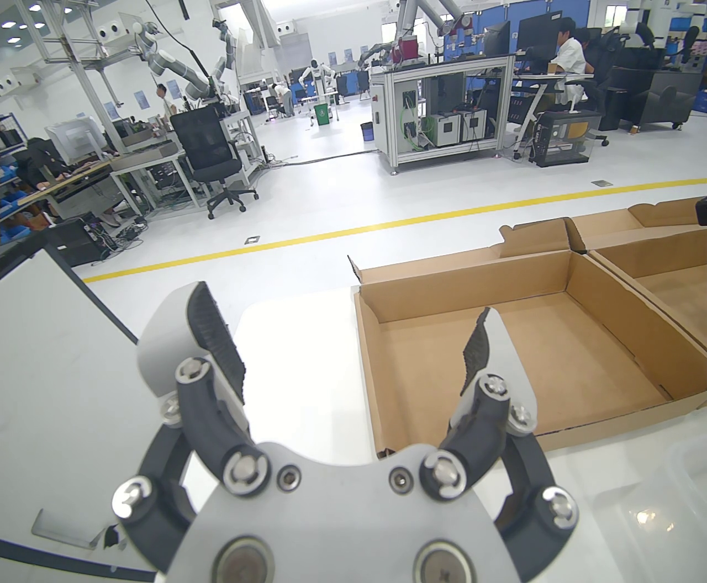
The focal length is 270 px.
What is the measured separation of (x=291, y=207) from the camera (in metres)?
2.673

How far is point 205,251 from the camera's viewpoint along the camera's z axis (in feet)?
7.542

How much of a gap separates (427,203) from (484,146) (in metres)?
1.216

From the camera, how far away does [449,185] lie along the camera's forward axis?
2.429 meters

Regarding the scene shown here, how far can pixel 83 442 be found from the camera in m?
0.392

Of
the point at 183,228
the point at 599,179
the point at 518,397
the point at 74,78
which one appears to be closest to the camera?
the point at 518,397

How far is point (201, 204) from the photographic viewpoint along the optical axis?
3191mm

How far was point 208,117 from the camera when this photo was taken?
8.676 ft

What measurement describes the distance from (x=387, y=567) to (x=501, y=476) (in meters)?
0.259

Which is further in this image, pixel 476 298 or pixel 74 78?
pixel 74 78

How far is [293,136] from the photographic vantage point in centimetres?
481.9

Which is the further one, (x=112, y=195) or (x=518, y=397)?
(x=112, y=195)

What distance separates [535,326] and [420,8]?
429.5 cm

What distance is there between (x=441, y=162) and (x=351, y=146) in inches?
63.32

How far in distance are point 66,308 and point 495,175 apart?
118.51 inches

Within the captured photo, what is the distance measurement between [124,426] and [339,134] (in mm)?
5027

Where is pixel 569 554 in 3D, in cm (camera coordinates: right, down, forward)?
(17.9, 20.6, 18.2)

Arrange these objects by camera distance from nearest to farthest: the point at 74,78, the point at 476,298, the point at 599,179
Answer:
1. the point at 476,298
2. the point at 599,179
3. the point at 74,78

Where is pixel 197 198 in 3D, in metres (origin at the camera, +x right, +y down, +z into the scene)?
(-1.884, -1.240, 3.311)

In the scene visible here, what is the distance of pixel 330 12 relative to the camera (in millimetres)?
4411

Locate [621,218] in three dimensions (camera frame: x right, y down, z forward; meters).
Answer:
(0.628, -0.175, 0.552)

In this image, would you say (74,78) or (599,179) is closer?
(599,179)

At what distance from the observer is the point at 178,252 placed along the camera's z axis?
239.7cm
